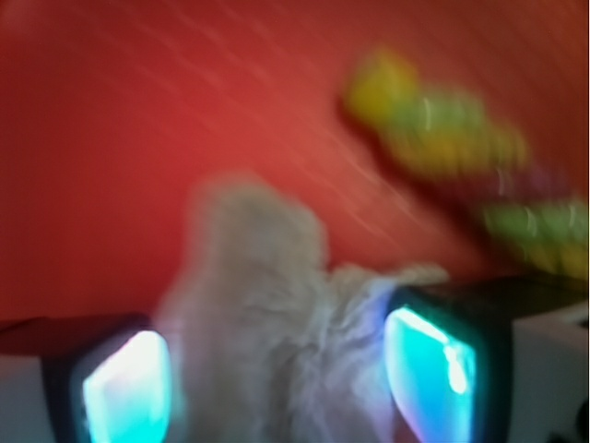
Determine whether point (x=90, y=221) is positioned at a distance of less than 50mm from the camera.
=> No.
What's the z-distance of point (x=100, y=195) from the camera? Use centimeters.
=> 8.6cm.
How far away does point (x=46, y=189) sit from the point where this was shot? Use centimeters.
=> 8.5cm.
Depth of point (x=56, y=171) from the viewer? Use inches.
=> 3.3in.
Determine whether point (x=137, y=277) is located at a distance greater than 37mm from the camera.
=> Yes.
